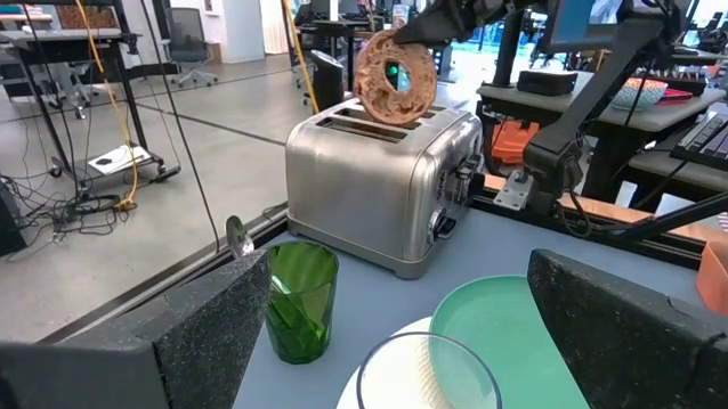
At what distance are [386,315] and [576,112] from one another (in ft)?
1.512

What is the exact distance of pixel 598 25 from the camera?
92.2 cm

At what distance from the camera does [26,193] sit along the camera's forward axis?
261.5 cm

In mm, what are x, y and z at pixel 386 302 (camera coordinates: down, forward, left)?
(135, 508, -30)

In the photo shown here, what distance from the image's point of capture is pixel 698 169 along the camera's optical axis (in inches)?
32.33

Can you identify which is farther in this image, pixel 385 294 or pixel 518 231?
pixel 518 231

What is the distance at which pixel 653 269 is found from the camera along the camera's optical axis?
0.599 metres

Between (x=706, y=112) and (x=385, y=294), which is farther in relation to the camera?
(x=706, y=112)

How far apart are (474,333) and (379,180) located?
0.752ft

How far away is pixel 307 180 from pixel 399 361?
14.53 inches

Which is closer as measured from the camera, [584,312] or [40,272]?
[584,312]

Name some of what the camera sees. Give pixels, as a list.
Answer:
- spoon [239,237]
- brown bagel [395,76]

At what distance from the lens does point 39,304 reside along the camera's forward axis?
67.46 inches

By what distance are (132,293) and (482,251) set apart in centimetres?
181.9

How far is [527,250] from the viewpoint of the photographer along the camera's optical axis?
635 mm

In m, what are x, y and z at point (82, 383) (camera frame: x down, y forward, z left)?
(0.023, 0.046, 0.036)

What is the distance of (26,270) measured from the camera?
1928 mm

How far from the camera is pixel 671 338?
61mm
